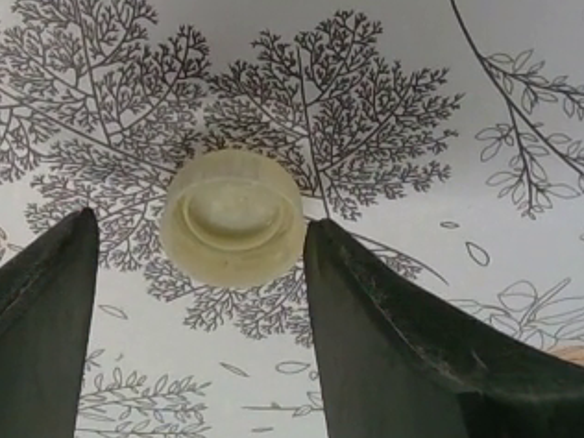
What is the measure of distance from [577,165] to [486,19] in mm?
41

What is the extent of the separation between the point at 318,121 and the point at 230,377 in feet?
0.273

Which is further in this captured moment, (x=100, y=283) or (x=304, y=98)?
(x=100, y=283)

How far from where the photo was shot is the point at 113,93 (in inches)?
5.62

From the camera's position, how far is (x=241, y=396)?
20.4 centimetres

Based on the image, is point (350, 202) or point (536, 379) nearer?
point (536, 379)

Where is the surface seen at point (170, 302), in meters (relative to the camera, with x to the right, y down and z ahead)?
(-0.030, 0.020, 0.181)

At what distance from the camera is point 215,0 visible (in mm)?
131

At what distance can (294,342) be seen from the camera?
191mm

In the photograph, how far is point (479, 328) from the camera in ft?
0.304

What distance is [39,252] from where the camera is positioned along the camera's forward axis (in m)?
0.115

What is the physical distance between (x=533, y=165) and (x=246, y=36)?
0.219 feet

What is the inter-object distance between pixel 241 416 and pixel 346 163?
90mm

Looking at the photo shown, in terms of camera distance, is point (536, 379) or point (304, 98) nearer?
point (536, 379)

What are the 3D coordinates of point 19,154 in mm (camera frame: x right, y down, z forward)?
(-59, -14, 151)

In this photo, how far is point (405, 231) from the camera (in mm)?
169

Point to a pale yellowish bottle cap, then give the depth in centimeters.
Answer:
[237,219], 15.8 centimeters

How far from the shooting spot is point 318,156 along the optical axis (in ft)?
0.507
